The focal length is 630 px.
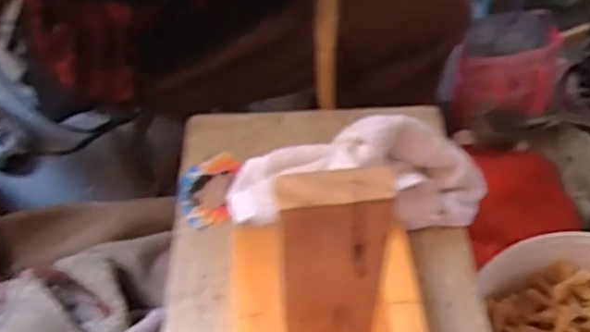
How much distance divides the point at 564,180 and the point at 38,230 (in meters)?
0.83

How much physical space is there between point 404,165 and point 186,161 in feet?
0.68

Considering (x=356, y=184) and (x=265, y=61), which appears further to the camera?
(x=265, y=61)

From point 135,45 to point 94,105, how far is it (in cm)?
11.3

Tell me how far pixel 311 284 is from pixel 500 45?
852 mm

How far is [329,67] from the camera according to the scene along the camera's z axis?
0.82m

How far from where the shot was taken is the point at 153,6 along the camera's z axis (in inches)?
28.85

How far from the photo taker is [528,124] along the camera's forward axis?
98.0 centimetres

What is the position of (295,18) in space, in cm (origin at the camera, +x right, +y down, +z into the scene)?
(0.4, -18.5, 79.9)

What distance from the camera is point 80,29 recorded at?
0.74 meters

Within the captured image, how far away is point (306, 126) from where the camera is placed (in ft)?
2.07

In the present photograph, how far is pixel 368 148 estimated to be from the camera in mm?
504

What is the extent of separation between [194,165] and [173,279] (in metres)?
0.12

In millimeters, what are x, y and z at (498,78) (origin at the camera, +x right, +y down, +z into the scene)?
(329, -141, 986)

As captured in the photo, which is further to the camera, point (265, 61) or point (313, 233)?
point (265, 61)

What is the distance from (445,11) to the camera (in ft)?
2.69

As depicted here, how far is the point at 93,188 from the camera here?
1.21 m

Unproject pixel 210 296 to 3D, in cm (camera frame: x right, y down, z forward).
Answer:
(-6.5, 10.3, 50.6)

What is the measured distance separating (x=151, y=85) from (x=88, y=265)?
24.7 centimetres

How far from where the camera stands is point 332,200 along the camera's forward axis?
293 mm
